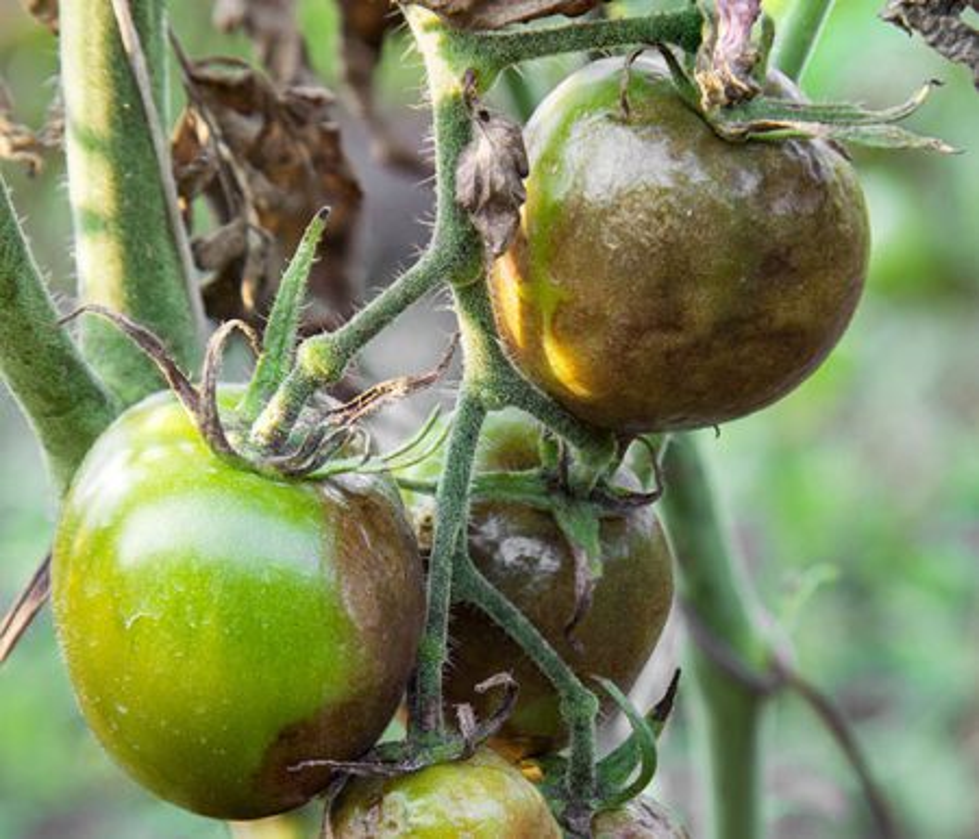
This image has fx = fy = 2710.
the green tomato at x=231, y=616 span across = 5 cm
